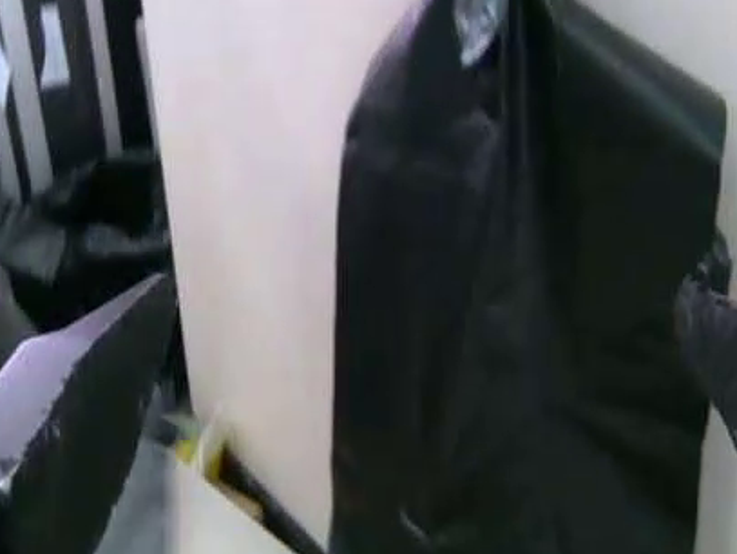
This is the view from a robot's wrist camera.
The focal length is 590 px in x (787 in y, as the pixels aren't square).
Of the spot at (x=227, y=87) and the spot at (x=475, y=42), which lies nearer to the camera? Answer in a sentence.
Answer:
Looking at the spot at (x=227, y=87) and the spot at (x=475, y=42), what sits nearer the lens is the spot at (x=475, y=42).
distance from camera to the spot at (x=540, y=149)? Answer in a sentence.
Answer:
Seen from the camera, the spot at (x=540, y=149) lies at a depth of 34.4 cm.
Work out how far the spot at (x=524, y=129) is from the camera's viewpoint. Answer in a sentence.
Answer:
The spot at (x=524, y=129) lies at roughly 35.0 cm from the camera.
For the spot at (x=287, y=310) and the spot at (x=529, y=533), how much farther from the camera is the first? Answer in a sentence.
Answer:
Relative to the camera, the spot at (x=287, y=310) is deeper than the spot at (x=529, y=533) by 28.9 cm.
